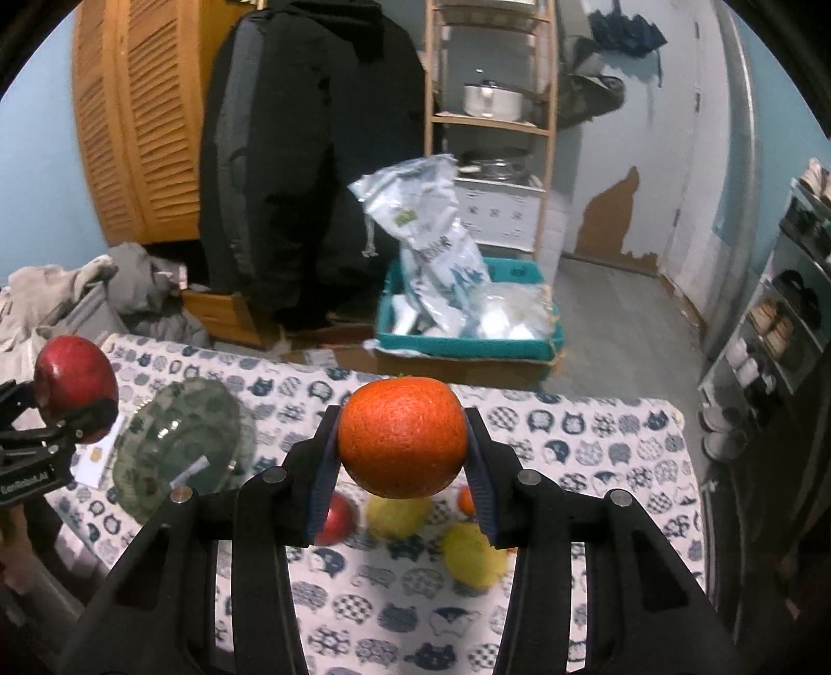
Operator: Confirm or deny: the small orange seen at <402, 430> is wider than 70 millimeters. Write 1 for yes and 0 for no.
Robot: 0
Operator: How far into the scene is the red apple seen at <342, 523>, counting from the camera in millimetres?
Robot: Approx. 271 millimeters.
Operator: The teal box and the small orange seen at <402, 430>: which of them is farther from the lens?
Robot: The teal box.
